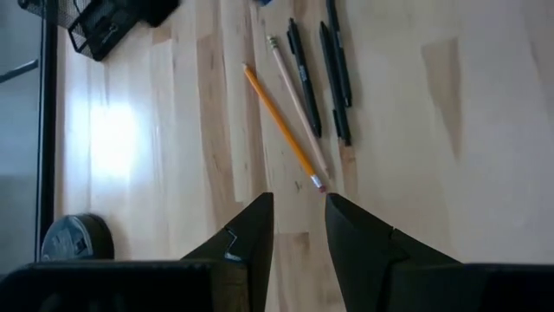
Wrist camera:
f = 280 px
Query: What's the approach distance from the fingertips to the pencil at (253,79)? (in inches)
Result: 10.3 in
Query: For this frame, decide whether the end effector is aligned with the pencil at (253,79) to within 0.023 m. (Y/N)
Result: N
